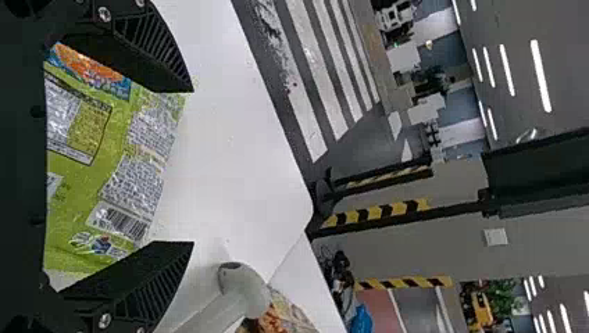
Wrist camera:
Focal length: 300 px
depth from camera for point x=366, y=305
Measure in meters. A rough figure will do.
roughly 2.71 meters
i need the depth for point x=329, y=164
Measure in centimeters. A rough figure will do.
roughly 291 centimeters
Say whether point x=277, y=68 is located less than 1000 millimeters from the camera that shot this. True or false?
false
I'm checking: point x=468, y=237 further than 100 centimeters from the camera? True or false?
true
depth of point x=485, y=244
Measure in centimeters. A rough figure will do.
roughly 212 centimeters
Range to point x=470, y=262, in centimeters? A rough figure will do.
roughly 219 centimeters
